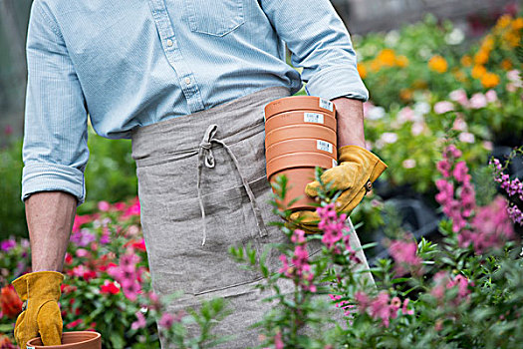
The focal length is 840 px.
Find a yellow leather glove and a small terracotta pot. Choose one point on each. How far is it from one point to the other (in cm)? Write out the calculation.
Yellow leather glove: at (344, 180), depth ≈ 152.9 cm
Small terracotta pot: at (300, 120), depth ≈ 158.4 cm
Gap across the image ≈ 13.8 cm
Depth gap = 158.4 − 152.9 = 5.5 cm
Distance = √(gap across the image² + depth gap²) = √(13.8² + 5.5²) = 14.9 cm
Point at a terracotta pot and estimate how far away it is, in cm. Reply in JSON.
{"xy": [299, 106], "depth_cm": 158.9}
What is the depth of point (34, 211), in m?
1.761
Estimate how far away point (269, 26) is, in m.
1.777
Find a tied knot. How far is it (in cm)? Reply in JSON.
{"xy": [208, 145], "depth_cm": 169.5}
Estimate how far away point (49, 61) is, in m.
1.804
